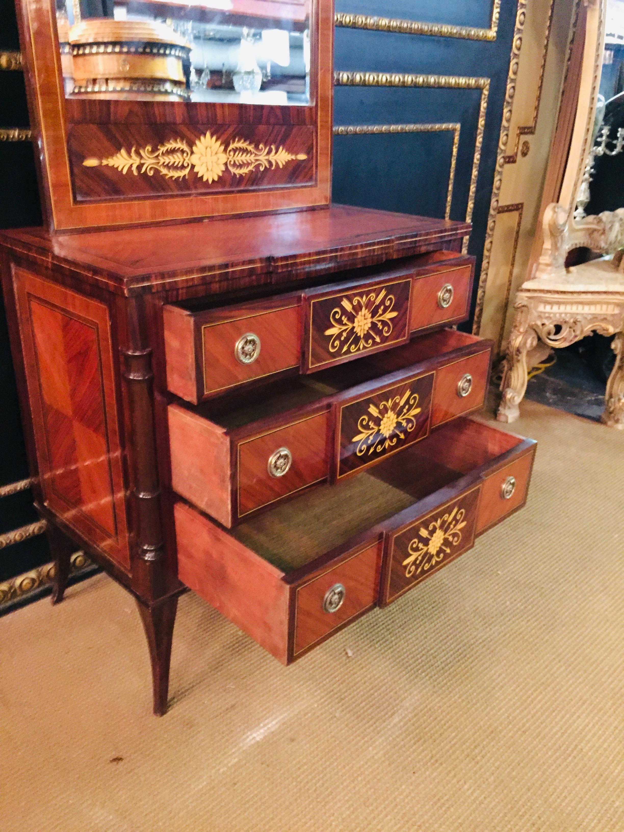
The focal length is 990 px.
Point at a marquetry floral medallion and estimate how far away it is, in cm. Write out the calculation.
Position in the image: (197, 159)
Edge pixels: (82, 162), (305, 156)
Size in the image = √((305 − 82)² + (162 − 156)²) = 223 px
Physical size ≈ 46.3 cm
Distance from the camera = focal length × physical size / size in the image = 990 × 46.3 / 223 = 205.5 cm
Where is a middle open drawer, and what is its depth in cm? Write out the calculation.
Position in the image: (321, 424)
Edge pixels: (171, 479), (488, 362)
Size in the image = √((488 − 171)² + (479 − 362)²) = 338 px
Physical size ≈ 64.3 cm
Distance from the camera = focal length × physical size / size in the image = 990 × 64.3 / 338 = 188.3 cm
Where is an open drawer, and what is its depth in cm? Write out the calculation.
Position in the image: (354, 538)
Edge pixels: (207, 601), (532, 458)
Size in the image = √((532 − 207)² + (601 − 458)²) = 355 px
Physical size ≈ 69.1 cm
Distance from the camera = focal length × physical size / size in the image = 990 × 69.1 / 355 = 192.7 cm
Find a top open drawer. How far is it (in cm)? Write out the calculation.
Position in the image: (313, 326)
Edge pixels: (168, 364), (470, 281)
Size in the image = √((470 − 168)² + (364 − 281)²) = 313 px
Physical size ≈ 57.0 cm
Distance from the camera = focal length × physical size / size in the image = 990 × 57.0 / 313 = 180.3 cm
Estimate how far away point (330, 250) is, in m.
1.843
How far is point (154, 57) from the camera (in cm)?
194.8
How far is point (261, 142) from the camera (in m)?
2.156
